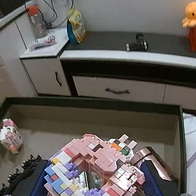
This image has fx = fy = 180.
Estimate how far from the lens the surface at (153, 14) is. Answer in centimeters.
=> 108.3
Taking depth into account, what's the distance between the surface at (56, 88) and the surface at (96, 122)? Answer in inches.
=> 42.0
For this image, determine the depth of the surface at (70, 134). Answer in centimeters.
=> 27.7
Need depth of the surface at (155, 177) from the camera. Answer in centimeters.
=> 9.0
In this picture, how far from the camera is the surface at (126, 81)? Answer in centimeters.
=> 106.9
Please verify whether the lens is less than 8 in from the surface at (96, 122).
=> Nope
